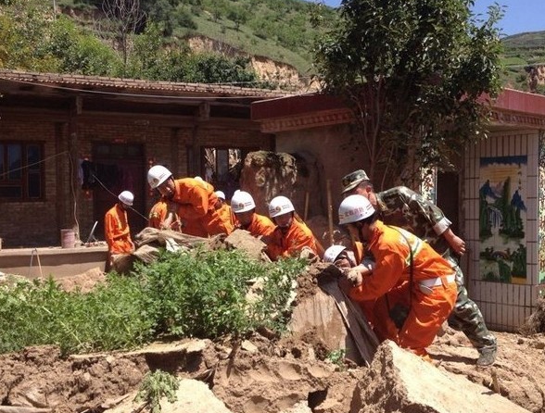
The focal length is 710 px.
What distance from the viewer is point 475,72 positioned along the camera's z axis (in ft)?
23.7

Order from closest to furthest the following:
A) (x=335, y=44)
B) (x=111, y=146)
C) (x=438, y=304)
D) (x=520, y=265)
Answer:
(x=438, y=304) < (x=335, y=44) < (x=520, y=265) < (x=111, y=146)

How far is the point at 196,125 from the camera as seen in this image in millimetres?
15077

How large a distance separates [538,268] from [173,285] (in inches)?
230

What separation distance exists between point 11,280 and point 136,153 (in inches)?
378

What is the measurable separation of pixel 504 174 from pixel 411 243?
4675 mm

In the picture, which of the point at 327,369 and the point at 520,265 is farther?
the point at 520,265

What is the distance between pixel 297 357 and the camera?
4.57 m

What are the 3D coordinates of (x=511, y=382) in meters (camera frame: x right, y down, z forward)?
(1.69, 1.25, 4.97)

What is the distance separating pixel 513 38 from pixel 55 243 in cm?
6182

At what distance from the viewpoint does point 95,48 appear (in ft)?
88.5

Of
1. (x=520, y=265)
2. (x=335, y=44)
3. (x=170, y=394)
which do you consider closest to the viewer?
(x=170, y=394)

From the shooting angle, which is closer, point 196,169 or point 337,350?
point 337,350

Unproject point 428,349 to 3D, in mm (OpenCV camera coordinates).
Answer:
(1292, 1184, 5833)

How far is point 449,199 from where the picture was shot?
9.71m

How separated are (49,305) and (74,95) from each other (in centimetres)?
934

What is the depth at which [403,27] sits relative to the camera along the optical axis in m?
7.17

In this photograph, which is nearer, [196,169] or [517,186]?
[517,186]

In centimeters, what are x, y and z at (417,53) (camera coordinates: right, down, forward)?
(149, -158, 733)

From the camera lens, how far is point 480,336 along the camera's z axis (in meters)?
5.71

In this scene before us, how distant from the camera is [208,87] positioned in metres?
14.1

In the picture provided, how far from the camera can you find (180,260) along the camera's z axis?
15.1ft

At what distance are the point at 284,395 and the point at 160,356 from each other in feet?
2.48
